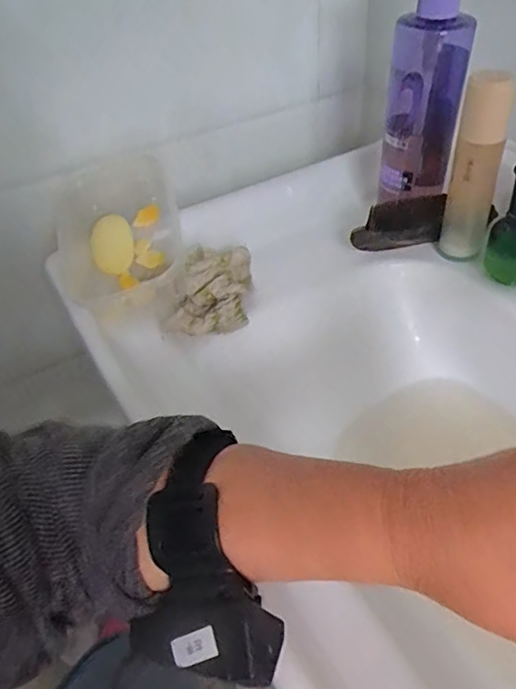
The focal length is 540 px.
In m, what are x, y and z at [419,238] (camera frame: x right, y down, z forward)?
(0.168, -0.110, 0.565)

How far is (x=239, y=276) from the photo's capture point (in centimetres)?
51.0

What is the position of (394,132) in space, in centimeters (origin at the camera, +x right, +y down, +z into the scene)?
(13.5, -20.9, 53.5)

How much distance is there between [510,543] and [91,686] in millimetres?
504

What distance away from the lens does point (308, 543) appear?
23.8cm

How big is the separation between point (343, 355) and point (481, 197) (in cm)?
19.7

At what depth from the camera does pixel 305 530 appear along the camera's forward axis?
238 mm

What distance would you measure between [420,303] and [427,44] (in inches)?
9.31

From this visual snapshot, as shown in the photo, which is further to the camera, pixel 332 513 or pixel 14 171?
pixel 14 171

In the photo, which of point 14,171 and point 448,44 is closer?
point 448,44

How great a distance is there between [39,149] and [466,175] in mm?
400

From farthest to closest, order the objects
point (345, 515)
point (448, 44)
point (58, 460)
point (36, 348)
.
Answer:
point (36, 348) → point (448, 44) → point (58, 460) → point (345, 515)

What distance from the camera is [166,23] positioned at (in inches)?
19.33

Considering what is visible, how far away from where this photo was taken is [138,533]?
253 millimetres

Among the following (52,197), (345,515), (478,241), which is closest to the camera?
(345,515)

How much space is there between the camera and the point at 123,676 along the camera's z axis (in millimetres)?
536

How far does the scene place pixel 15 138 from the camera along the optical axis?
0.480 meters

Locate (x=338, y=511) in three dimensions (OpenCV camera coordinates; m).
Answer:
(0.035, 0.072, 0.237)

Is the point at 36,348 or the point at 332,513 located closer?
the point at 332,513

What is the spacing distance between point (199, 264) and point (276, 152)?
28.8cm

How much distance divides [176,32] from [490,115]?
29.1 centimetres

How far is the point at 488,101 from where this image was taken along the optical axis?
44.9 cm

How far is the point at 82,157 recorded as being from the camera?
58.9cm
